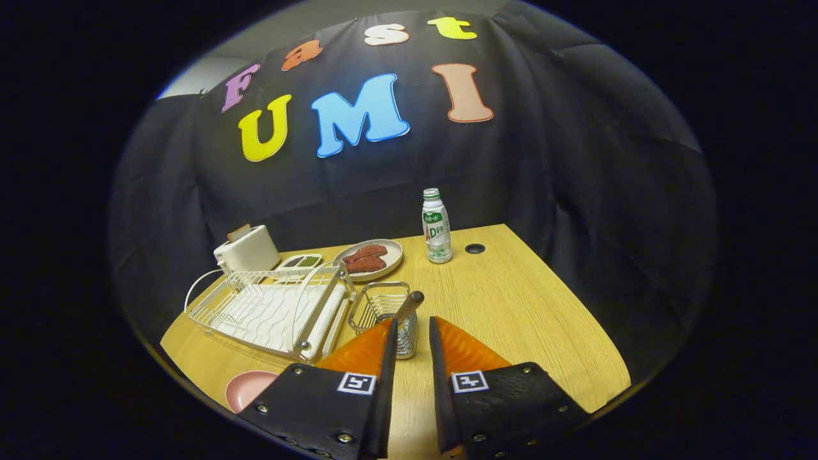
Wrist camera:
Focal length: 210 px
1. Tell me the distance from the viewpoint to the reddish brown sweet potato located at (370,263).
20.7 in
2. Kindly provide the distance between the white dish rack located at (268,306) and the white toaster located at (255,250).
10.3 in
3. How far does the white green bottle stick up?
7.6 in
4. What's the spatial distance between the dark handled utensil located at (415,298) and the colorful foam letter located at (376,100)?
27.3 in
